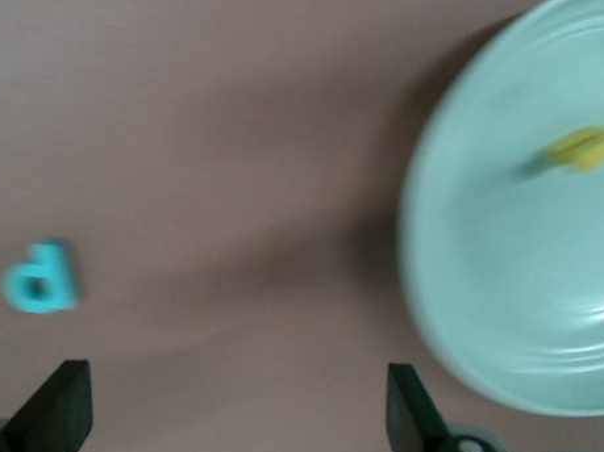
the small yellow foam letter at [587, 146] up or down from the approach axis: Up.
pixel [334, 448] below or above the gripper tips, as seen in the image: Below.
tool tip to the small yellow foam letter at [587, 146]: 0.167 m.
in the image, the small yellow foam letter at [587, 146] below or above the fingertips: Above.
